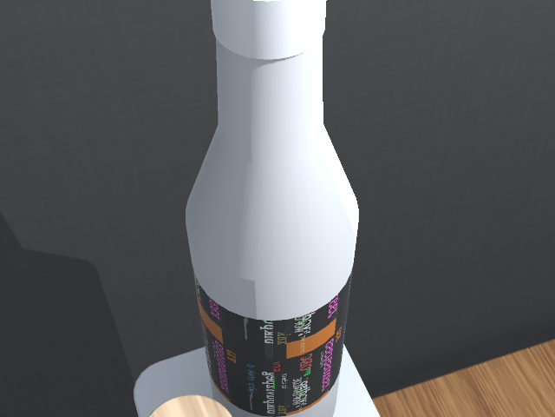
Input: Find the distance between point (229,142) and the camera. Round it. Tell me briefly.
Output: Looking through the camera, point (229,142) is about 21 cm away.
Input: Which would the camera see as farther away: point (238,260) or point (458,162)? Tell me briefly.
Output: Looking at point (238,260) and point (458,162), the one further back is point (458,162).
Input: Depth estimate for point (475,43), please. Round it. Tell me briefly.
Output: Point (475,43) sits 36 cm from the camera.
